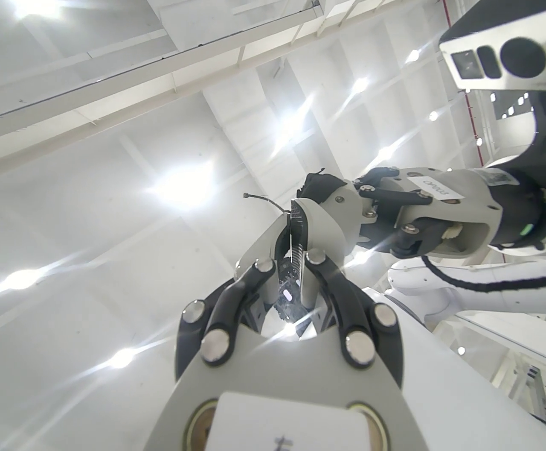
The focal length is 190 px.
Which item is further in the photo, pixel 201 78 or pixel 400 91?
pixel 400 91

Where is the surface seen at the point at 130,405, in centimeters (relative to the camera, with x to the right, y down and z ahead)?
(-176.4, 215.6, 209.2)

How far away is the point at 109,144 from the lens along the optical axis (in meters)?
2.025

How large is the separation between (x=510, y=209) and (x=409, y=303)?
1.250ft

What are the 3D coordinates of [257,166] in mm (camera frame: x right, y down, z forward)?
(-417, -572, 2440)

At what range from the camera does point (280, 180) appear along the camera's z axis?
2.595 meters

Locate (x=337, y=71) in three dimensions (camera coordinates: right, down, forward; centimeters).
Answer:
(73.9, -213.5, 291.3)

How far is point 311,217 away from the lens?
0.118 metres

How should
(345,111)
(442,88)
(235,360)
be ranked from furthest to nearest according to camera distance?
(442,88) > (345,111) > (235,360)

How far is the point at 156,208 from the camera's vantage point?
2156 mm

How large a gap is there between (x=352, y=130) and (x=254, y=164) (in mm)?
1794

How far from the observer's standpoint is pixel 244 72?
218.0 cm

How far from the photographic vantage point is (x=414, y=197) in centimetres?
14.3

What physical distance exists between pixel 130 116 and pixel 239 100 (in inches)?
43.90

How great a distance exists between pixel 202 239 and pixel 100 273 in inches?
40.69

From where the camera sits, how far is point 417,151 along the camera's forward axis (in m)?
3.616

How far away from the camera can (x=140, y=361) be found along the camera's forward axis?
7.061 feet

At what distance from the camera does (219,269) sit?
2491 millimetres

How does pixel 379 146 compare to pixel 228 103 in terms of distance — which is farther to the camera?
pixel 379 146

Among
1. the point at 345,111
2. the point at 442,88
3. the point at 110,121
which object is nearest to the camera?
the point at 110,121

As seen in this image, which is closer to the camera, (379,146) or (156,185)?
(156,185)

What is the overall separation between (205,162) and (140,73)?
945mm

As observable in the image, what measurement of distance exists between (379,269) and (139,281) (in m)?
3.645
